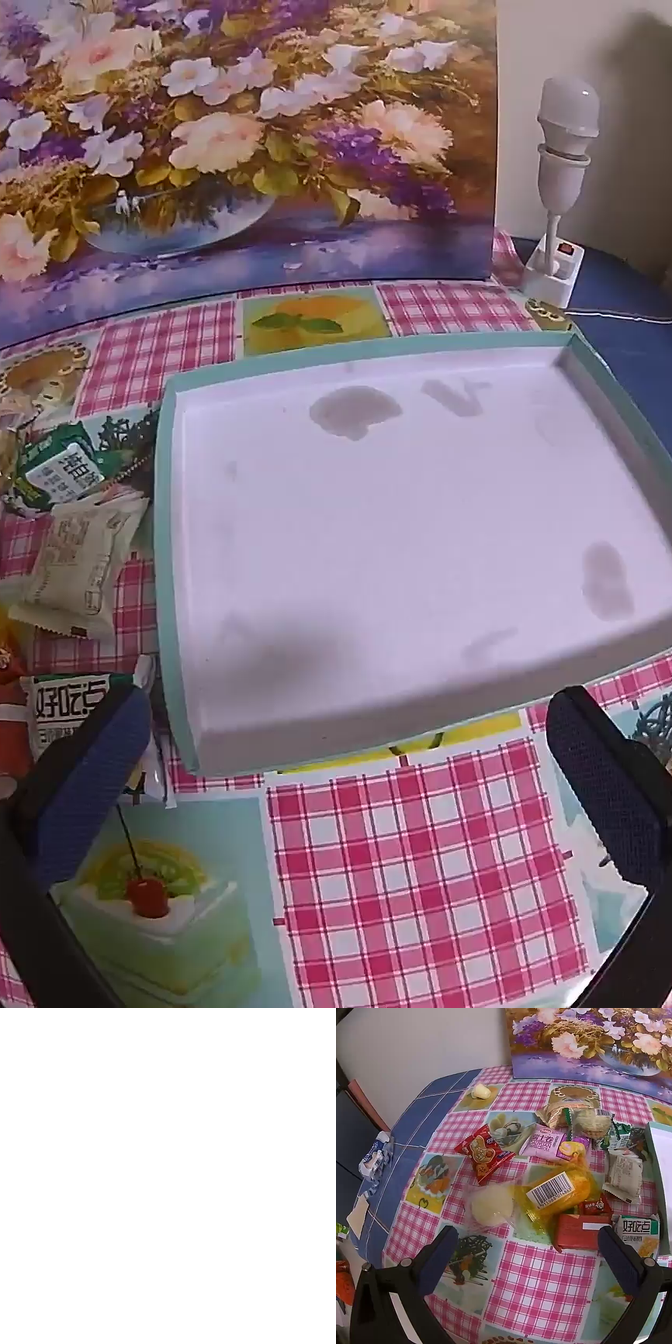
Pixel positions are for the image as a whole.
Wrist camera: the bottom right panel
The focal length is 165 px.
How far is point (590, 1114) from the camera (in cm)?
21.6
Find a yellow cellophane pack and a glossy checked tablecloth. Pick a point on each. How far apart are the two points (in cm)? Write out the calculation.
Yellow cellophane pack: at (560, 1193), depth ≈ 17.9 cm
Glossy checked tablecloth: at (544, 1285), depth ≈ 17.6 cm
Offset across the image ≈ 11.8 cm
Depth offset = 17.9 - 17.6 = 0.3 cm
Distance = √(offset across the image² + depth offset²) = √(11.8² + 0.3²) = 11.8 cm
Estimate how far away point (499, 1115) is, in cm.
33.0
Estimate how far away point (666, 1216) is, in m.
0.155
